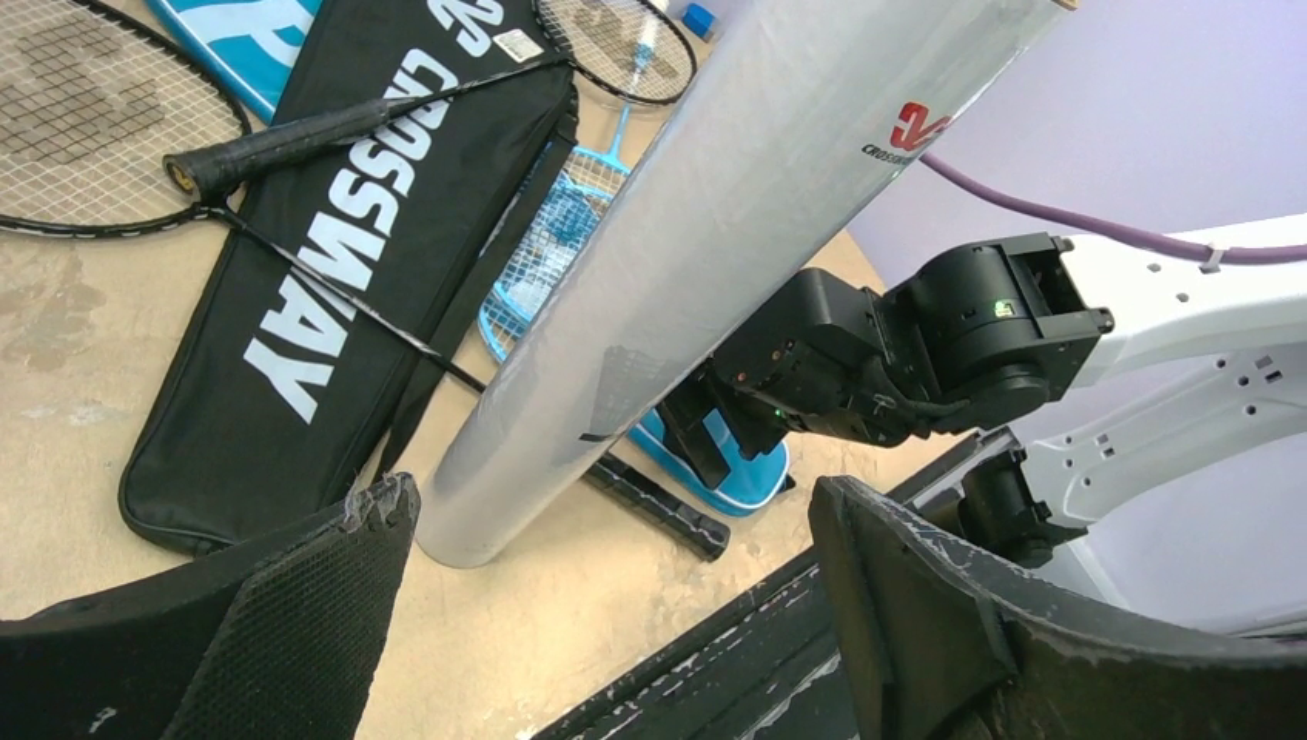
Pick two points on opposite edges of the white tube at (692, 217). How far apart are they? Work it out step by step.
Real span ≈ 5.8 cm
Opposite edges: (640, 163), (768, 296)
Apparent span = √((768 − 640)² + (296 − 163)²) = 185 px
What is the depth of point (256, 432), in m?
0.365
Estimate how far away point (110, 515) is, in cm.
32.0
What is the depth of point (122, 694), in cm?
6.7
